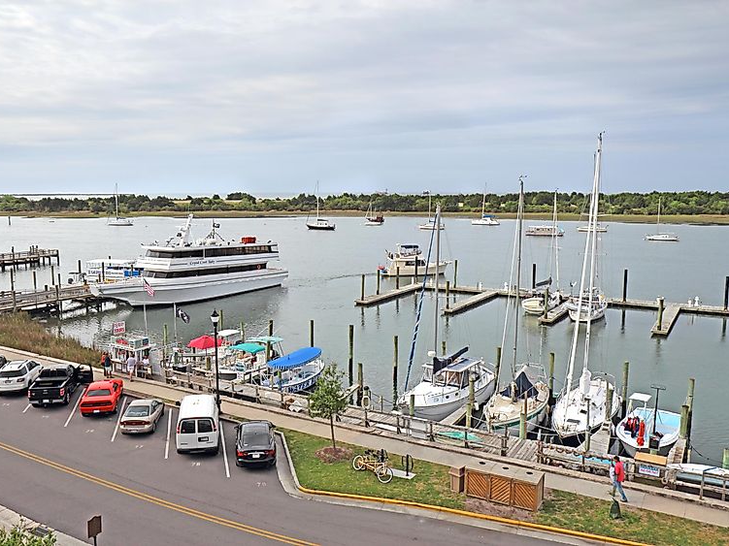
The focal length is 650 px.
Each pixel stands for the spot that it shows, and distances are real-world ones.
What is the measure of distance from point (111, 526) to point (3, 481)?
4.48 m

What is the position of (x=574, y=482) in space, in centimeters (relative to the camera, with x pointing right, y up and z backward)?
(574, -574, -1785)

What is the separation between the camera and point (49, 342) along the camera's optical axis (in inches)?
1396

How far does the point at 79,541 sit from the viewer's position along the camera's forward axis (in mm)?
14206

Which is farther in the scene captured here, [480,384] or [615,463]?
[480,384]

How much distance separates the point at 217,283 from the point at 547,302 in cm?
3177

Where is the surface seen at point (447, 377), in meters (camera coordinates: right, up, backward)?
(3.96, -5.04, -31.21)

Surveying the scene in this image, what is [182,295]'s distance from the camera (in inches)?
2422

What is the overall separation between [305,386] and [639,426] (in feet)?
52.1

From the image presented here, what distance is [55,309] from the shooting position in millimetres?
57809

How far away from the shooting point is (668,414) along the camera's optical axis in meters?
28.5

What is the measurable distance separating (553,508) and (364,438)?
21.7ft

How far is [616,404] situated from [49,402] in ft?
80.2

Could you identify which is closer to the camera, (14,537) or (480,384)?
(14,537)

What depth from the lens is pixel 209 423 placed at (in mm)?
19582

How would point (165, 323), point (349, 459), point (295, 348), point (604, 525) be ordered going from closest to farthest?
point (604, 525), point (349, 459), point (295, 348), point (165, 323)

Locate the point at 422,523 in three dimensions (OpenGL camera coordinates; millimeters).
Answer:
(1370, -5901, -15287)

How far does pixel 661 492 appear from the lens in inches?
668

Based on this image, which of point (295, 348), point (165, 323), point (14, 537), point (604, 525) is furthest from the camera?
point (165, 323)

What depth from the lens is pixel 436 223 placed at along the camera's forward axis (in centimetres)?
4016

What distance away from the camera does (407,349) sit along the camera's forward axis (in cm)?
4550

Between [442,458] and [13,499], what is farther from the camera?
[442,458]

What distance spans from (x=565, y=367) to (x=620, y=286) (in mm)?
36473
